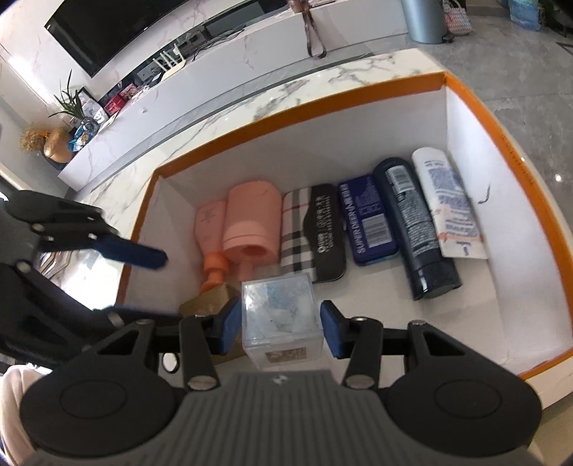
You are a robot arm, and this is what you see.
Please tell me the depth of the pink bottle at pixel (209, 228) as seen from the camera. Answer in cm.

Around 28.6 cm

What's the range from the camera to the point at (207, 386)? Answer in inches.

Around 2.1 in

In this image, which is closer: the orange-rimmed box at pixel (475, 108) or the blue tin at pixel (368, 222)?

The orange-rimmed box

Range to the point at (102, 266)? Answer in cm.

Around 44.4 cm

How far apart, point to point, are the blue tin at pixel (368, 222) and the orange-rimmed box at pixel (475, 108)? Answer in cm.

Around 14.3 cm

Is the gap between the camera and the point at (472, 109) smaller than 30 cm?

Yes

